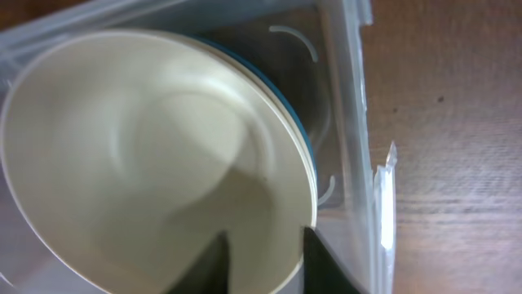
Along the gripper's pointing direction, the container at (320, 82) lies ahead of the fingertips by 12 cm.
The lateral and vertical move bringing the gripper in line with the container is 4 cm to the right and 3 cm up.
